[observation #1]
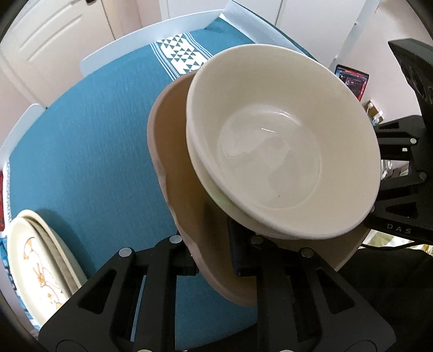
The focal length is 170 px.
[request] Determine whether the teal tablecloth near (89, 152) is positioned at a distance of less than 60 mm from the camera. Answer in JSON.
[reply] {"value": false}
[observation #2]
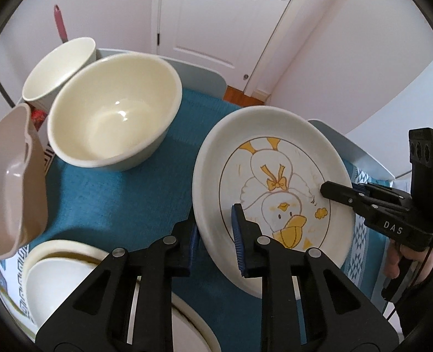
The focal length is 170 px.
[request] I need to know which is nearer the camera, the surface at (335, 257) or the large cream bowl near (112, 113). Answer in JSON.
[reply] {"value": "surface at (335, 257)"}
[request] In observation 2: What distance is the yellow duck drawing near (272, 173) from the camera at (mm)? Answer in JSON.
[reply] {"value_mm": 158}
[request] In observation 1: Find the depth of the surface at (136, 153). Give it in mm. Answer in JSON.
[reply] {"value_mm": 153}
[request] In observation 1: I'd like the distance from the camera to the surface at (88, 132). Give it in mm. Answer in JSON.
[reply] {"value_mm": 158}
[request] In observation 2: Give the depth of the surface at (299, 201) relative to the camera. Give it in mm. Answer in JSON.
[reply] {"value_mm": 157}
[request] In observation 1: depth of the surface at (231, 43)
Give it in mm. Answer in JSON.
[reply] {"value_mm": 214}
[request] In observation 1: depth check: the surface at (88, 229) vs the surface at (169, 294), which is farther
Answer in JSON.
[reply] {"value": "surface at (88, 229)"}
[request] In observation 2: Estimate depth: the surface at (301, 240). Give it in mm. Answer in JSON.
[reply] {"value_mm": 144}
